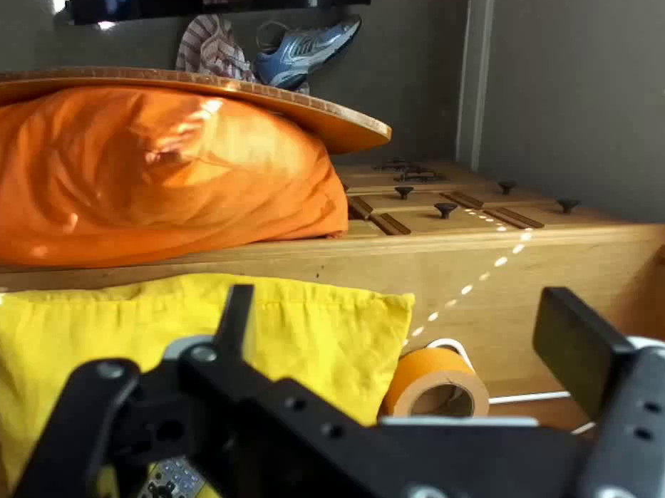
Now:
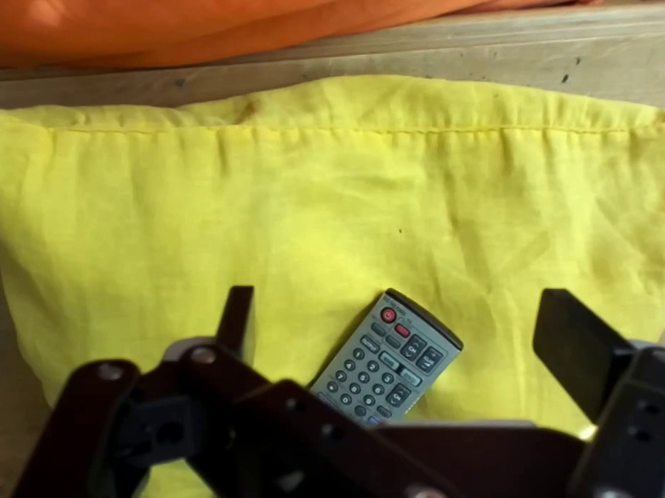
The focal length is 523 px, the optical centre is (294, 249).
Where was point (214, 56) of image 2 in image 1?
[123, 263]
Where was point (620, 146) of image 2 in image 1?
[349, 312]
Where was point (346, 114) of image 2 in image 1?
[191, 294]
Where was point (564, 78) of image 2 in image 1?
[317, 275]
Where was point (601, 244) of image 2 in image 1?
[339, 367]
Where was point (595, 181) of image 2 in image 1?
[336, 331]
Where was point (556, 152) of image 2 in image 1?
[310, 315]
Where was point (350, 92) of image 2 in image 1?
[195, 282]
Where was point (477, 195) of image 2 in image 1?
[266, 338]
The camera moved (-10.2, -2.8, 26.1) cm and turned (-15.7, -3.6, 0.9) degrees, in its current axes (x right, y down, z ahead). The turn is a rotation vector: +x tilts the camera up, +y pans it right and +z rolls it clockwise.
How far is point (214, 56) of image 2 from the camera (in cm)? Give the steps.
Match in image 1: (123, 263)
Lens distortion: small
Without the rotation = (123, 263) rotated by (15.7, 3.6, -0.9) degrees = (153, 121)
Disparity in y = 121 - 56 = 65 px
Pixels from centre = 121 - 249 = -128 px
Depth = (focal length * move down - pixels from centre * move ahead) / disparity = (523 * (-2.8) - (-128) * 26.1) / 65 = (-1464.4 - (-3340.8)) / 65 = 1876.4 / 65 = 28.9 cm
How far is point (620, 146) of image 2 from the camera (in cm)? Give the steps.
Match in image 1: (349, 312)
Lens distortion: small
Without the rotation = (349, 312) rotated by (15.7, 3.6, -0.9) degrees = (383, 166)
Disparity in x = 383 - 620 = -237 px
Pixels from centre = 383 - 294 = 89 px
Depth = (focal length * move right - pixels from centre * move ahead) / disparity = (523 * (-10.2) - 89 * 26.1) / (-237) = (-5334.6 - 2322.9) / (-237) = -7657.5 / (-237) = 32.3 cm
